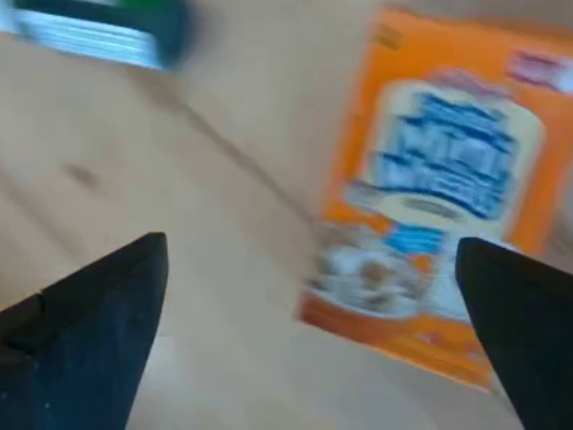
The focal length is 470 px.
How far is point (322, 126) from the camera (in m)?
0.211
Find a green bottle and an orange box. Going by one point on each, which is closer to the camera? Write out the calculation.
Green bottle: at (96, 16), depth ≈ 19.6 cm
Orange box: at (476, 102), depth ≈ 15.2 cm
Depths: 15.2 < 19.6
Closer to the camera: orange box
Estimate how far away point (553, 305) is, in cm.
7.6
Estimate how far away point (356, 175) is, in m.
0.167
